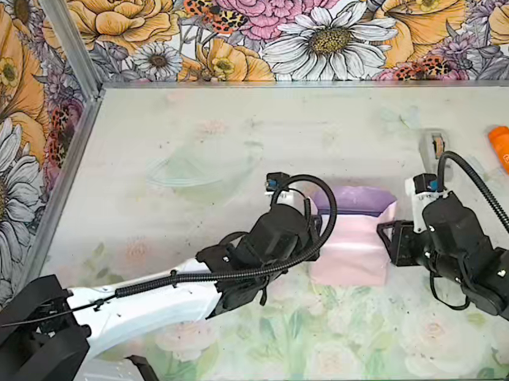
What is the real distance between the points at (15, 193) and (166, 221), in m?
0.303
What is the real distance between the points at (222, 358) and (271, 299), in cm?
12.8
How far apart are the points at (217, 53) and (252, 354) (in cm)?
72.9
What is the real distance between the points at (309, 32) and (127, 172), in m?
0.549
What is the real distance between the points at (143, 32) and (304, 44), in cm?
40.5
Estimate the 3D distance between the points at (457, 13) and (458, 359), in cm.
75.5
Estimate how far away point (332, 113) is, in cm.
120.6
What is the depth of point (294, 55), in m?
1.225
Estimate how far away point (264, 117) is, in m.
1.189
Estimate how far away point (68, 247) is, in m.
0.946
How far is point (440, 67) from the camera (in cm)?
126.5
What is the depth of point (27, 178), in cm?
98.8
